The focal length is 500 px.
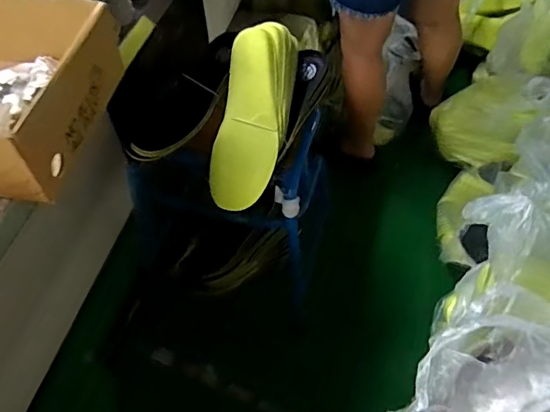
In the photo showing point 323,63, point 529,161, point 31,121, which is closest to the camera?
point 31,121

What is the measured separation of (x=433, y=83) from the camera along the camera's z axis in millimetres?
1409

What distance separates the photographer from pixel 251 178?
754mm

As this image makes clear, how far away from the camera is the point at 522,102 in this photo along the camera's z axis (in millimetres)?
1231

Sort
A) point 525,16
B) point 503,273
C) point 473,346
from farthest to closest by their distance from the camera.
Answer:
point 525,16, point 503,273, point 473,346

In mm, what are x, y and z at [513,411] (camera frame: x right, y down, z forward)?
(306, 265, 659)

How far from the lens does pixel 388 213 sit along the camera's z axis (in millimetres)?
1364

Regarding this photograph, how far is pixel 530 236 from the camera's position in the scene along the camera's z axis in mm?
790

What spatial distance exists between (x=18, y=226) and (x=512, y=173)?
3.147 feet

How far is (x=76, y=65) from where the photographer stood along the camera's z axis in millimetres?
491

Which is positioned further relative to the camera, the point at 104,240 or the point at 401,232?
the point at 401,232

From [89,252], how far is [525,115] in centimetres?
101.3

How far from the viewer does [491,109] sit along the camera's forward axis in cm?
127.7

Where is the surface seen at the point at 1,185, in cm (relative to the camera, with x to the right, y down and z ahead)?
(-26.5, -2.0, 46.8)

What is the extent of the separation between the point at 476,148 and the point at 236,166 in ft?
2.524

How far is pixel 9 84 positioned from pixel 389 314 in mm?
853

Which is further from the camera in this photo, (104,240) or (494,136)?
(494,136)

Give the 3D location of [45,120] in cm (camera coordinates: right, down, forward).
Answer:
(-21.7, -8.1, 45.7)

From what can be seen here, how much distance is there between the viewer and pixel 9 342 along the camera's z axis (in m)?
0.795

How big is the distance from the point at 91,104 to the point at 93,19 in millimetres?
89

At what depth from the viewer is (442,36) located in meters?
1.315

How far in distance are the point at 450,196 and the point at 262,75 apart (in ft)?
2.212
